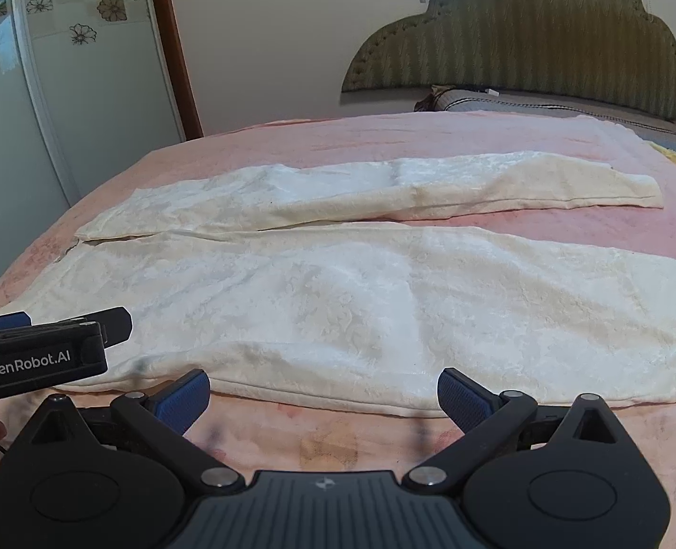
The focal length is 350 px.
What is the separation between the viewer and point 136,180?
58.3 cm

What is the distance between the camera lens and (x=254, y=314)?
8.59 inches

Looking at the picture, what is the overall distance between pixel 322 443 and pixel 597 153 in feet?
2.076

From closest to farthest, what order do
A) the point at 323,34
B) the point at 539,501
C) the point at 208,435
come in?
the point at 539,501, the point at 208,435, the point at 323,34

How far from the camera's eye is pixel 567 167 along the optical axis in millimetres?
315

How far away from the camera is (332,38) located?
3.874ft

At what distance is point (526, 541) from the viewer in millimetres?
36

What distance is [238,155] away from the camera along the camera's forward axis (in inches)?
23.30

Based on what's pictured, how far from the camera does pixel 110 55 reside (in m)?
0.876

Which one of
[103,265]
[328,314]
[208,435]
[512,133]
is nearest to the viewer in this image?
[208,435]

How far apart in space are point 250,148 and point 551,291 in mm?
567

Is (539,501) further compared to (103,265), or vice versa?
(103,265)

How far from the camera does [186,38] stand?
1.184 metres

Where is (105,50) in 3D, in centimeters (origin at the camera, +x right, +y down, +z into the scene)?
(-79.3, -79.2, 84.3)

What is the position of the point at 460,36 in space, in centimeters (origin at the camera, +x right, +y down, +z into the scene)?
(47.6, -91.9, 108.3)

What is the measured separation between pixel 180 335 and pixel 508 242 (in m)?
0.241

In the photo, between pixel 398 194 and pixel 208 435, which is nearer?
pixel 208 435

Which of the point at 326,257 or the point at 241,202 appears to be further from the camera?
the point at 241,202

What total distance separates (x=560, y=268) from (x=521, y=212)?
9.8cm

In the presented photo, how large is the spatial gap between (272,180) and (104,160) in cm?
92.0

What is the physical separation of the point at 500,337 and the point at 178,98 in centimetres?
160.5

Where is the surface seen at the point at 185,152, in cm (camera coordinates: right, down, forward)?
(-32.2, -26.4, 67.6)

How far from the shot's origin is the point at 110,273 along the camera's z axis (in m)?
0.285
